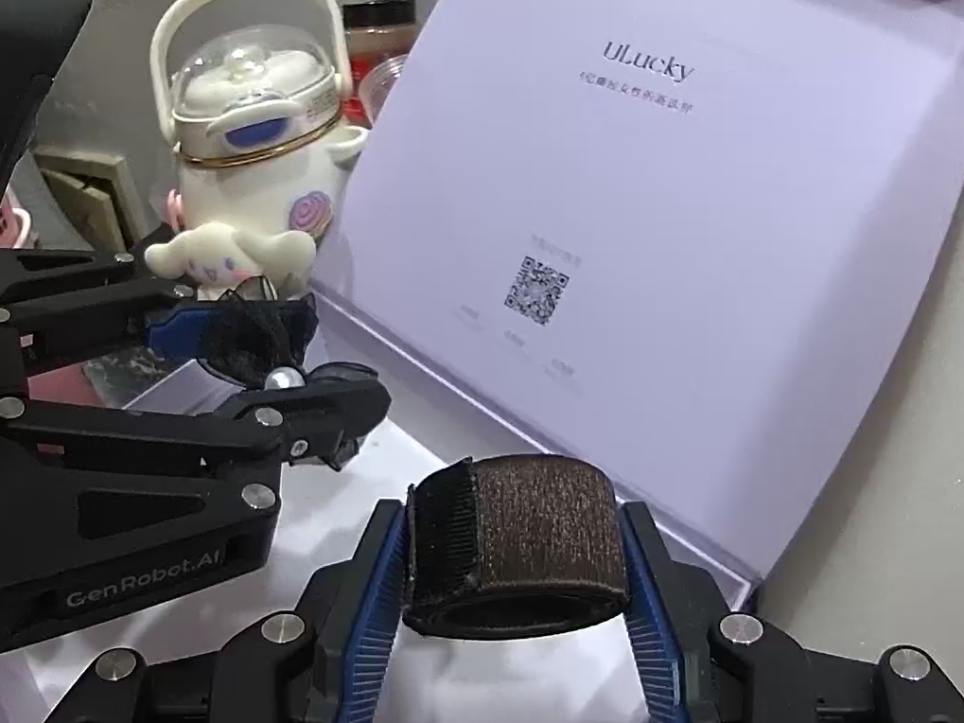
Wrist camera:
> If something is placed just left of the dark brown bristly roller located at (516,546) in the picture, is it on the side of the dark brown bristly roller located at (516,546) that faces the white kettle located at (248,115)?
yes
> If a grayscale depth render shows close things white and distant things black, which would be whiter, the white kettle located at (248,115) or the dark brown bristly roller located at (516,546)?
the dark brown bristly roller
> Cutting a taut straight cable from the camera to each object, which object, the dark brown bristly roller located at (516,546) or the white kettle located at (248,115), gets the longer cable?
the white kettle
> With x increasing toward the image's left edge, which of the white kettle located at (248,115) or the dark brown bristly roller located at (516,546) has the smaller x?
the dark brown bristly roller
